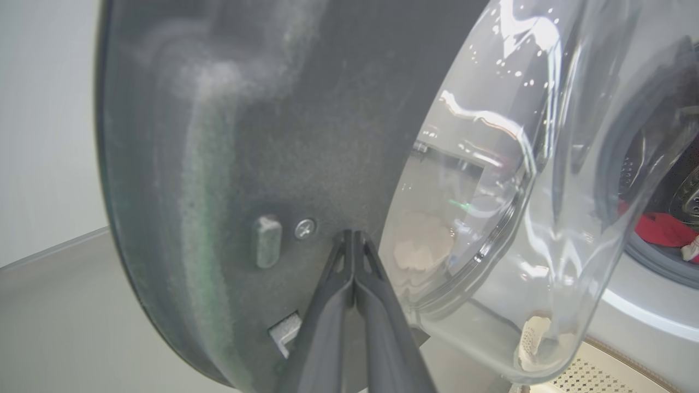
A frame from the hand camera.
The surface at (640,303) appears at a camera distance of 14.4 inches.
The distance between the lens and the surface at (590,359) is 16.4 inches.
The z-distance from the camera to the surface at (436,355) is 19.8 inches.
The surface at (155,366) sits 16.0 inches from the camera.
Between the surface at (124,292) and the surface at (609,331), the object deeper in the scene is the surface at (124,292).
The camera sees the surface at (158,378) at a depth of 15.5 inches.
Measured in 3D, the distance from the surface at (640,303) to the surface at (155,366) is 29.1 inches.
